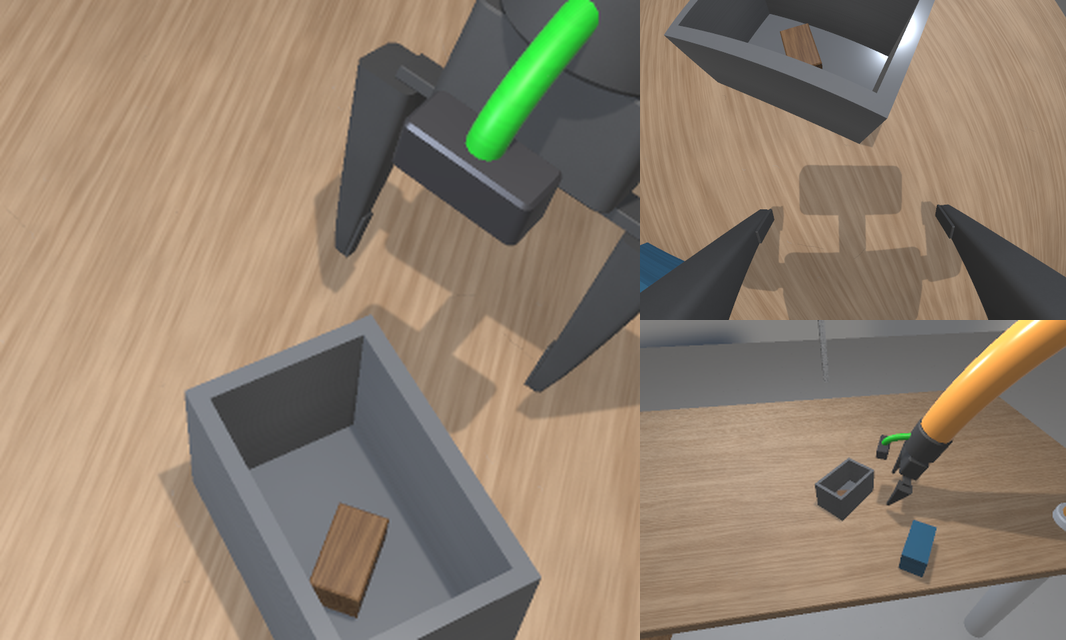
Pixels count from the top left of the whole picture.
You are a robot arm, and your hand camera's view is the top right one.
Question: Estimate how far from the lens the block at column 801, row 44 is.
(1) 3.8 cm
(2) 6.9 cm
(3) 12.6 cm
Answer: 3

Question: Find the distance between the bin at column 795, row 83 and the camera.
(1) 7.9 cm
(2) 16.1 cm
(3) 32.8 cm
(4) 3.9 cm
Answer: 1

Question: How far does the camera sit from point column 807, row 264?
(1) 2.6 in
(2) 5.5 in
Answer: 2

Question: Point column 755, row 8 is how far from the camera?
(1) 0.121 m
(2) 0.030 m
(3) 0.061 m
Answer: 1

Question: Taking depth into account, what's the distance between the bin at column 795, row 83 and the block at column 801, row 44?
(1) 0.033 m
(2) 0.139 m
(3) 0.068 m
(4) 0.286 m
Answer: 3

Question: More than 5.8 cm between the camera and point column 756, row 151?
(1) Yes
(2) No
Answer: 1

